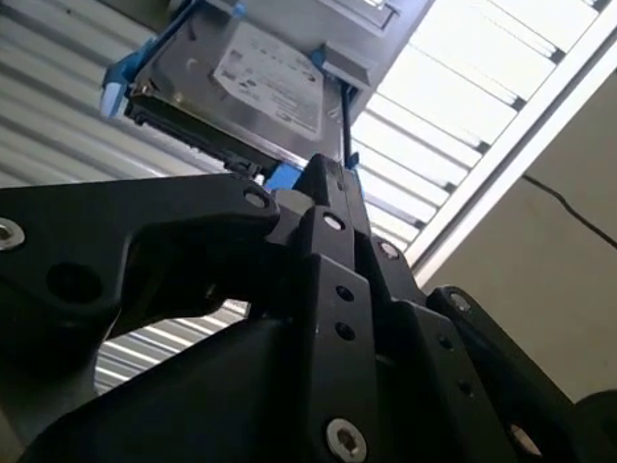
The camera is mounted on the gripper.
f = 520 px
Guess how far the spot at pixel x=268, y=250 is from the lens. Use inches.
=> about 4.3 inches
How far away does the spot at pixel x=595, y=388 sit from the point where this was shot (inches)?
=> about 69.8 inches
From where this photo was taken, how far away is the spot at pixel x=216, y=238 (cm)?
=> about 10.1 centimeters
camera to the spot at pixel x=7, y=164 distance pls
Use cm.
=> about 39.5 centimeters
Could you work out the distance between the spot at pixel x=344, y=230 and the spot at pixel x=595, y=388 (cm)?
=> about 198.4 centimeters
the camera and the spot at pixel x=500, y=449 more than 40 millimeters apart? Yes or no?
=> yes
